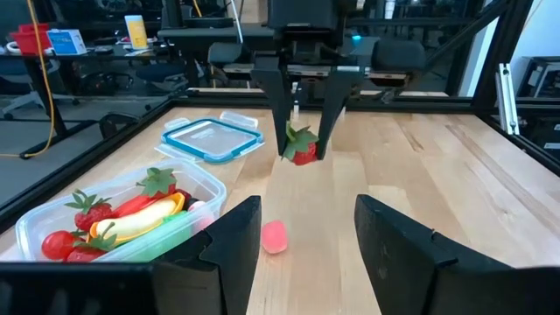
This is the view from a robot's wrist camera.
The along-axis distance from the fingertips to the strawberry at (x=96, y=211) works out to 15 cm.
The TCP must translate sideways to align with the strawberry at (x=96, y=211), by 20 cm left.
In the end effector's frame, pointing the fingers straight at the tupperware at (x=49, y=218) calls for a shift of 24 cm left and 9 cm down.
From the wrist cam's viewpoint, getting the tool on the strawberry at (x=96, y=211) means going down.
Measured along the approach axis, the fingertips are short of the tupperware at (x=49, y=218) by 14 cm.
